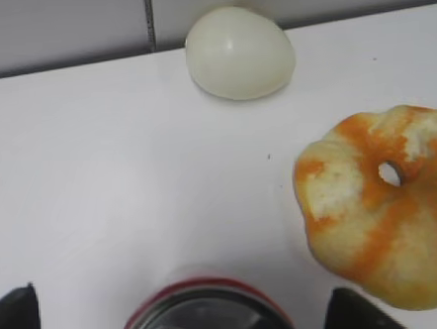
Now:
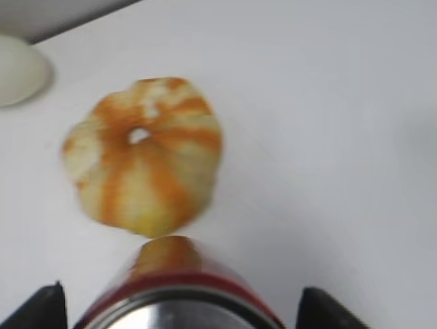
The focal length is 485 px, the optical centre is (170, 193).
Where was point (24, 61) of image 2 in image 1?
[283, 52]
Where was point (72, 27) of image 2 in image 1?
[320, 21]
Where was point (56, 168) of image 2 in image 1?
[274, 189]
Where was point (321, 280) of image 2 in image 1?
out of view
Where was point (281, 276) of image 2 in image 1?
out of view
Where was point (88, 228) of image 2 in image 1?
[301, 271]
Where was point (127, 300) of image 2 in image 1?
moved
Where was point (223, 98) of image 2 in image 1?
out of view
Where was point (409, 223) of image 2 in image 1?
out of view
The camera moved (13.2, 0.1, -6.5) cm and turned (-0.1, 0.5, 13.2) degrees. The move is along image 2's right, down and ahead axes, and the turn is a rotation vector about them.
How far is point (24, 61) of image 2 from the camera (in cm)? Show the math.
In image 1: (283, 52)
Lens distortion: small
With the camera's turn undone = (283, 52) rotated by (0.1, -0.5, -13.2) degrees = (243, 30)
Shift in x = 243 - 24 = 219 px
Pixels from centre = 243 - 170 = 73 px
Depth = (focal length × move right - pixels from centre × move ahead) / shift = (485 × 13.2 - 73 × (-6.5)) / 219 = (6402 - (-474.5)) / 219 = 6876.5 / 219 = 31.4 cm
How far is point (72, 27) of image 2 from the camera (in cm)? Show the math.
In image 1: (320, 21)
Lens distortion: small
With the camera's turn undone = (320, 21) rotated by (0.1, -0.5, -13.2) degrees = (272, -9)
Shift in x = 272 - 72 = 200 px
Pixels from centre = 272 - 170 = 102 px
Depth = (focal length × move right - pixels from centre × move ahead) / shift = (485 × 13.2 - 102 × (-6.5)) / 200 = (6402 - (-663)) / 200 = 7065 / 200 = 35.3 cm
